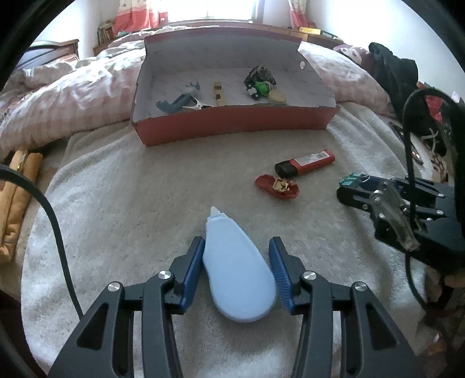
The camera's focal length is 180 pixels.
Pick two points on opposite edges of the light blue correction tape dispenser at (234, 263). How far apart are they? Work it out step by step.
Physical size ≈ 3.6 cm
Edges: (205, 271), (262, 256)
Size in the image = sqrt((262 - 205)^2 + (271 - 256)^2) = 59 px
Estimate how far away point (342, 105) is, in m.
0.32
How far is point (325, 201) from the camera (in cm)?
15.6
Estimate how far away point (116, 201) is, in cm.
14.7
